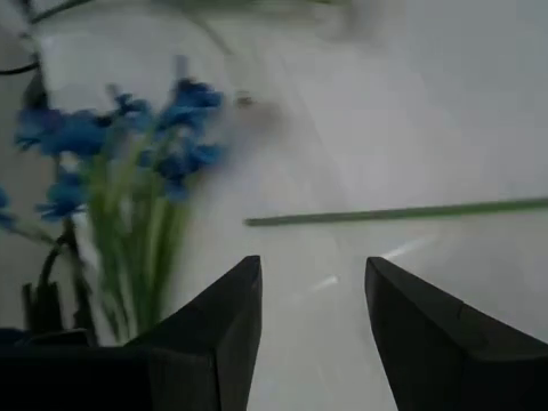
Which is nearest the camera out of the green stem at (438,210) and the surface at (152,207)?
green stem at (438,210)
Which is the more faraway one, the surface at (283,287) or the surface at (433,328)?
surface at (283,287)
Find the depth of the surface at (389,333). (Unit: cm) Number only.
8.6
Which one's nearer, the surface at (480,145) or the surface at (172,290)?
surface at (480,145)
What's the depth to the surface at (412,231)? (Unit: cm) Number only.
18.0
